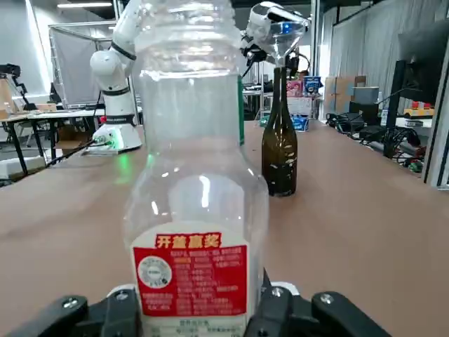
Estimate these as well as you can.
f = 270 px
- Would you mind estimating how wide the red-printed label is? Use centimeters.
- 3.9 centimeters
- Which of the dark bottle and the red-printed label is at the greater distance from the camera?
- the dark bottle
